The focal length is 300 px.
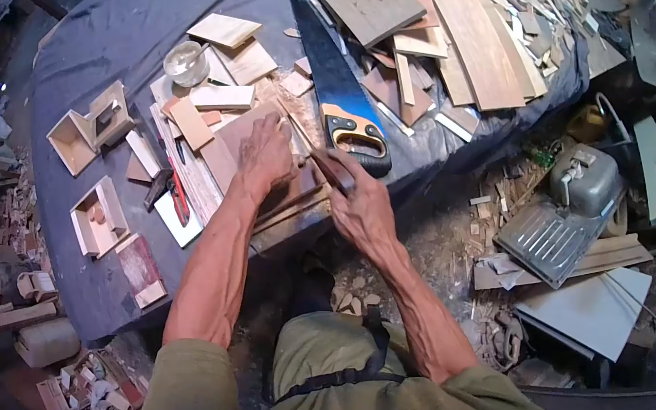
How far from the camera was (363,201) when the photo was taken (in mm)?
348

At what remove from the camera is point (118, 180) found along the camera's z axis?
1.787 ft

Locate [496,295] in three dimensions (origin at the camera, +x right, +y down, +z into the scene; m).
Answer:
(0.841, 0.414, 1.251)

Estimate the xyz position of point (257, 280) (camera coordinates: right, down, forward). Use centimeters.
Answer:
(-32.2, 34.5, 131.9)

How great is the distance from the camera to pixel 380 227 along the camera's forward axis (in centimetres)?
35.2

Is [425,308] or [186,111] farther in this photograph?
[186,111]

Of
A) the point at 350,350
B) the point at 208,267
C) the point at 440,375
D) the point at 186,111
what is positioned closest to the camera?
the point at 208,267

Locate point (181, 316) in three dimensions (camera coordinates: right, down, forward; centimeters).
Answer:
(-13.5, 10.2, 23.9)

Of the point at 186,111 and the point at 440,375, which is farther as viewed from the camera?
the point at 186,111

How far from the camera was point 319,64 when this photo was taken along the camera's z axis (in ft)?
1.884

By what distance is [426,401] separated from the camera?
24.0 cm

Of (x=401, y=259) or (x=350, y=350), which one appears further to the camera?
(x=350, y=350)

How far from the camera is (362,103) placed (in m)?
0.565

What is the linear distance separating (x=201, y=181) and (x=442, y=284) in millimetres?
1164

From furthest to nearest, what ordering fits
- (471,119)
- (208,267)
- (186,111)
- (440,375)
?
(471,119), (186,111), (440,375), (208,267)

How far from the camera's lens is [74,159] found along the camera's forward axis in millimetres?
545

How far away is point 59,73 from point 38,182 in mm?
371

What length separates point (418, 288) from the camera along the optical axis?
0.335m

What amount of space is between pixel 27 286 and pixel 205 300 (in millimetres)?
1954

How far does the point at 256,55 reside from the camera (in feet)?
1.797

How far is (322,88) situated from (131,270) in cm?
53.0

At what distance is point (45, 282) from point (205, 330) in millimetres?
2096

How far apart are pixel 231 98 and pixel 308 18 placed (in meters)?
0.292
